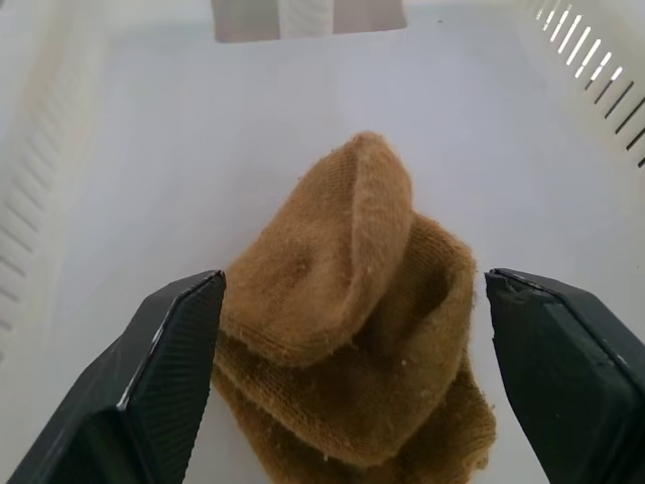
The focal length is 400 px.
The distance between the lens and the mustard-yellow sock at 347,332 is 93mm.
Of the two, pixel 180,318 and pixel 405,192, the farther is pixel 405,192.
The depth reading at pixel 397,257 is 99mm.
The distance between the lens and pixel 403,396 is 94mm.
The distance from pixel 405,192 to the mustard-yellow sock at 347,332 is 40mm.
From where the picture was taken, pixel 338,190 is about 122mm away.
